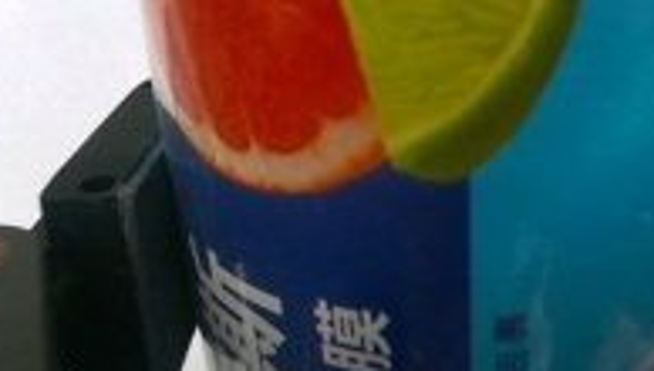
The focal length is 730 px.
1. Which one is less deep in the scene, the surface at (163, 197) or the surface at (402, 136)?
The surface at (402, 136).
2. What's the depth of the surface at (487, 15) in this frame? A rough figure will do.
5cm.
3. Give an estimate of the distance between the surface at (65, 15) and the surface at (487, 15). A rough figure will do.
23cm.
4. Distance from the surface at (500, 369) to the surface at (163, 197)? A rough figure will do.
4cm.
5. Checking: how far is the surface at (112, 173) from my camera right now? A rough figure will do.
8cm.
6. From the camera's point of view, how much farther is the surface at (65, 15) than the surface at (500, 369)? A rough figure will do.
19cm.
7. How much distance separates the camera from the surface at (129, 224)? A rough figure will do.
8cm.
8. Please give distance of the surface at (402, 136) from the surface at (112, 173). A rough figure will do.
4cm.
